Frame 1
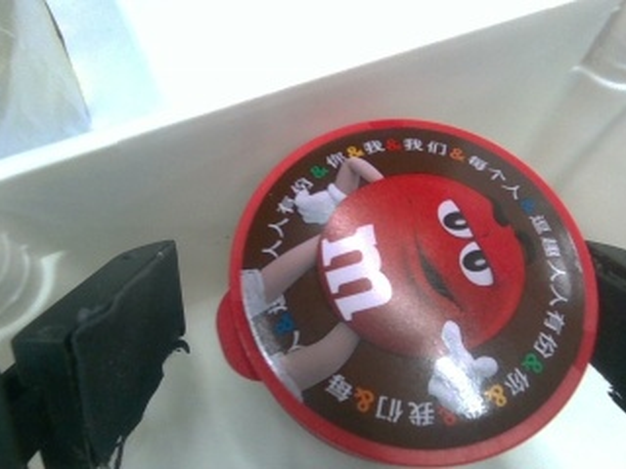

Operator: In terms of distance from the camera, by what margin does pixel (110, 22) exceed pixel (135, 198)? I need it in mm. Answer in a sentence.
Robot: My estimate is 123 mm.
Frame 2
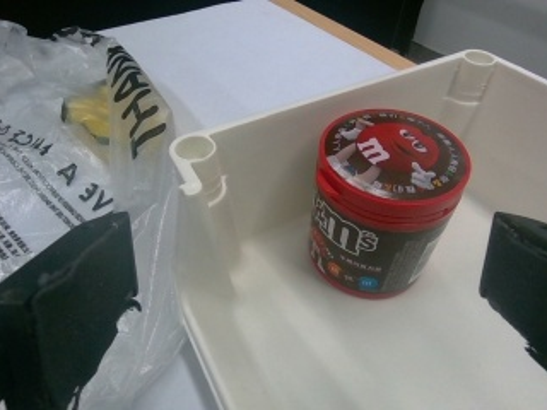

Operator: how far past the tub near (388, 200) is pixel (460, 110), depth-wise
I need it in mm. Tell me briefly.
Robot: 83 mm, approximately.
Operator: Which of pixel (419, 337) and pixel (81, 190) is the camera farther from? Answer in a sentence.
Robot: Pixel (81, 190) is further.
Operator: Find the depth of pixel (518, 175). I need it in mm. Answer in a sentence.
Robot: It's roughly 214 mm from the lens.
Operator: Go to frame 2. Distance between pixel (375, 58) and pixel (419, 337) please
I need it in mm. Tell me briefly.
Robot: ~291 mm
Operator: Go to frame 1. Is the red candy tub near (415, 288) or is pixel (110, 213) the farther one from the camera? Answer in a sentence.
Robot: Pixel (110, 213), it's more distant.
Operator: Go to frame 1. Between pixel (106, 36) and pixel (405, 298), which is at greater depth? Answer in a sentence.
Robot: The farther one is pixel (106, 36).
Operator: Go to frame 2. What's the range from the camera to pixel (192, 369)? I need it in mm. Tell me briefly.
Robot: Around 167 mm.
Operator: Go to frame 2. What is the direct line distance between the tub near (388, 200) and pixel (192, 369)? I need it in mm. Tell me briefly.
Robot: Roughly 114 mm in a straight line.
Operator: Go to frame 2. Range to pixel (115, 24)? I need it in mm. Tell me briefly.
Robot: Looks like 440 mm.
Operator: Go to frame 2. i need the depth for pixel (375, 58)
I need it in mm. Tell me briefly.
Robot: About 375 mm.
